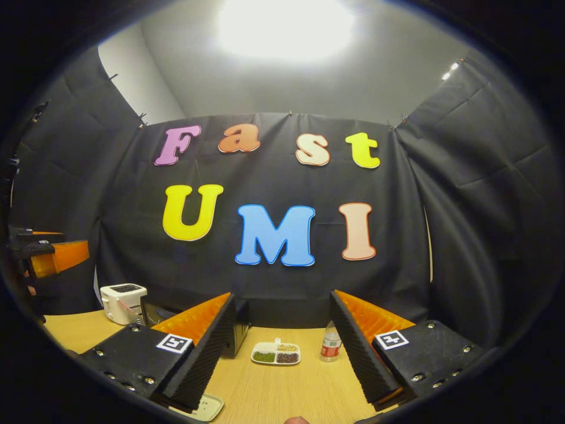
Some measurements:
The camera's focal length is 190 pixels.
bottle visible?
Yes.
